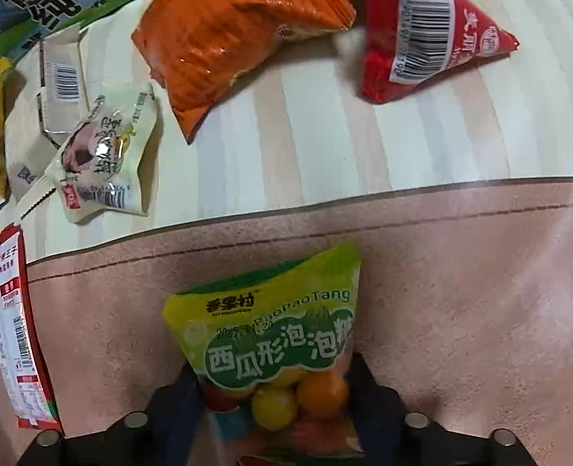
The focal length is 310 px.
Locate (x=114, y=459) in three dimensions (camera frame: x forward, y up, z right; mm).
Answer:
(49, -51, -40)

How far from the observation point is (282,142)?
0.353 ft

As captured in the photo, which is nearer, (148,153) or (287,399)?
(287,399)

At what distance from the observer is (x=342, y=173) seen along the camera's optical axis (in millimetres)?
103

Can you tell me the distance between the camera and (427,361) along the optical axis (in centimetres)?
9.2

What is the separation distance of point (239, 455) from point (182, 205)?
0.310 feet

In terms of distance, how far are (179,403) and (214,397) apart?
0.050 ft

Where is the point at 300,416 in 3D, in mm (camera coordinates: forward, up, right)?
(87, -58, 5)

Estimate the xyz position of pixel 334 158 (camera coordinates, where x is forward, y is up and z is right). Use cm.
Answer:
(10.4, 2.6, 1.6)

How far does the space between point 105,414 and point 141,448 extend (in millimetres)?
76

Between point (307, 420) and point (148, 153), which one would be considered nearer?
point (307, 420)

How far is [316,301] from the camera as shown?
9.0 centimetres

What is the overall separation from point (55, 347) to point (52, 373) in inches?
0.67

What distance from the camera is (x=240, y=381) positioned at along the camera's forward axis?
8.8 centimetres

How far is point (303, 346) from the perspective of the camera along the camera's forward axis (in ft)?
0.29

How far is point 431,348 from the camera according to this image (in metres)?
0.09

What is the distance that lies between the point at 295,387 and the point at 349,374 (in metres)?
0.02

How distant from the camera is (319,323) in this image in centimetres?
8.9

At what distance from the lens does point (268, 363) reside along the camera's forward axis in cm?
8.8

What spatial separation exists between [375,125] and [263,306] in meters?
0.07
